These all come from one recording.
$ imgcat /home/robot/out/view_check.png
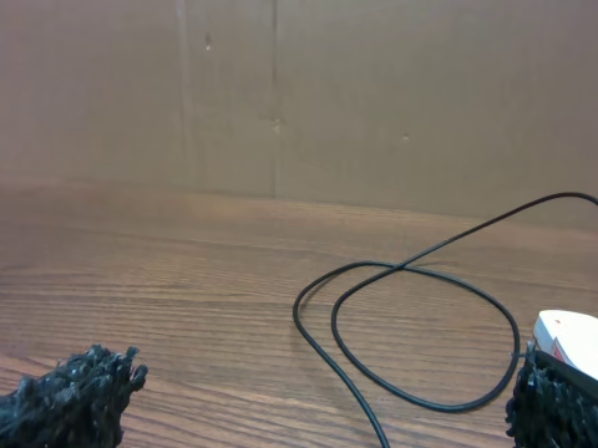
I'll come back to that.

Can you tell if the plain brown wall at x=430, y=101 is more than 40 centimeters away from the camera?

yes

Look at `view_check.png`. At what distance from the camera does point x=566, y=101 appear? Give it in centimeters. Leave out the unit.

50.3

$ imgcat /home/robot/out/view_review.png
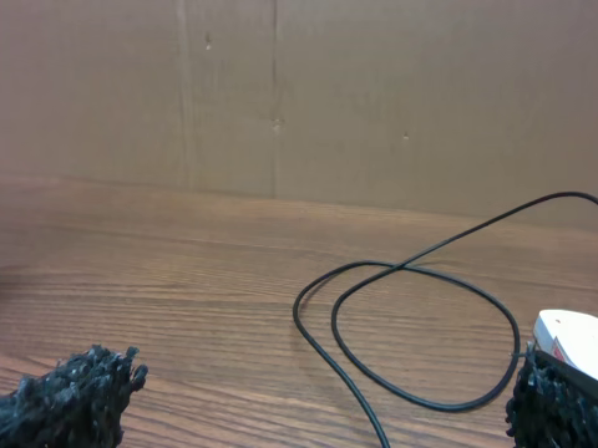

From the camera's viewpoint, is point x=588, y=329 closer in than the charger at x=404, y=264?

yes

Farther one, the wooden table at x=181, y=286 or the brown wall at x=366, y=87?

brown wall

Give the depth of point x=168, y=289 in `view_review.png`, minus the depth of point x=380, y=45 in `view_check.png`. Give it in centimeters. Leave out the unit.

-9.7

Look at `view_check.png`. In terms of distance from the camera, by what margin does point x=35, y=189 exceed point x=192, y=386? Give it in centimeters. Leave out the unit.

34.9

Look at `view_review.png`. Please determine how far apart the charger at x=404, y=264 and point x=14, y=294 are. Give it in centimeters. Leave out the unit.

41.0

